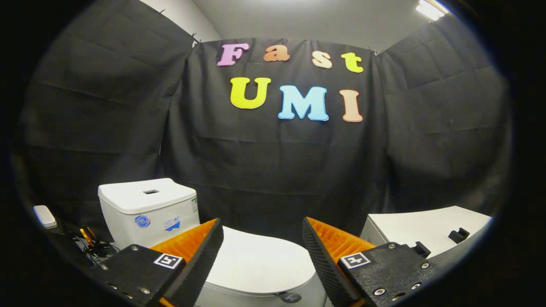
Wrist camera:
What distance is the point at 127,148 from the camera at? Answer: 78.5 cm
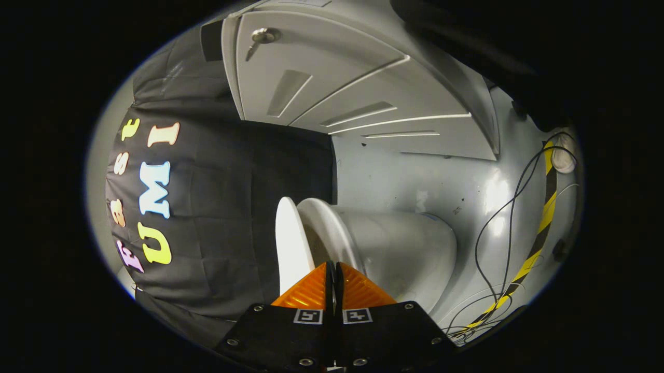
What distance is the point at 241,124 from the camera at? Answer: 79.7 cm
